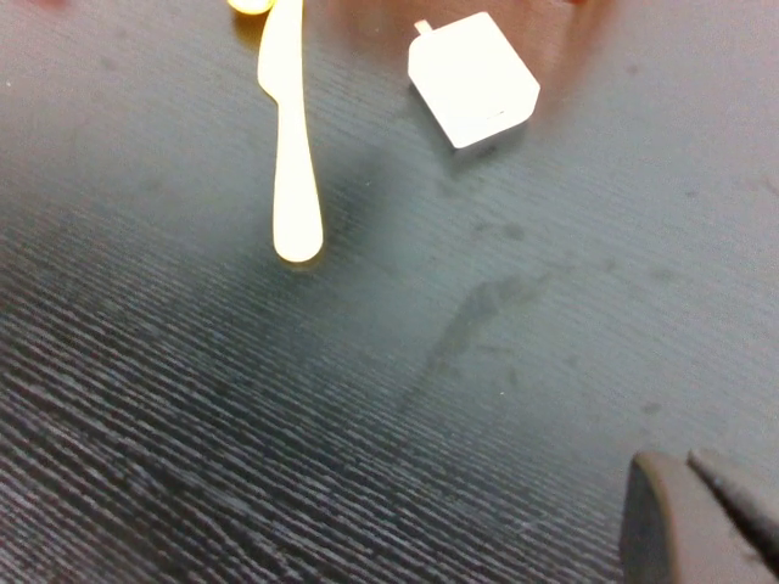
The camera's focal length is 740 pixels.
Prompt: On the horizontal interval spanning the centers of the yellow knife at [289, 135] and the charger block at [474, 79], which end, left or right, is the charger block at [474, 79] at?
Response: Right

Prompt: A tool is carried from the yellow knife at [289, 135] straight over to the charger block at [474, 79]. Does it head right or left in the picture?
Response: Right

